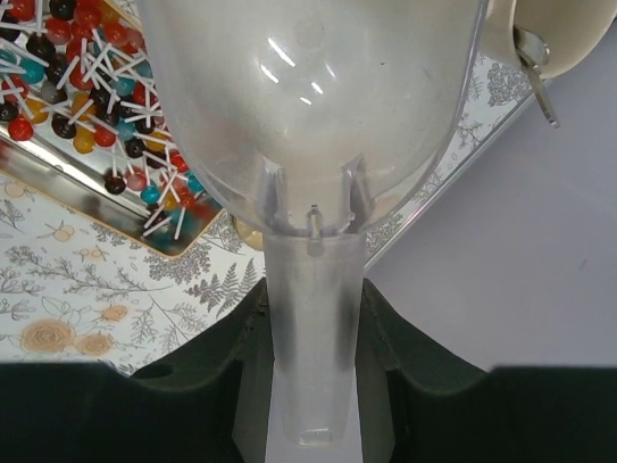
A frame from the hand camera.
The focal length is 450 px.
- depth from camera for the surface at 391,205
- The depth is 0.102 meters.
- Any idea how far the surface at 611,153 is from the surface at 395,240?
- approx 0.236 meters
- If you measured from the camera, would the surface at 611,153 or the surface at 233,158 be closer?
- It's the surface at 233,158.
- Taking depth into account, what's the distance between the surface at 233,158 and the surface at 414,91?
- Approximately 0.041 meters.
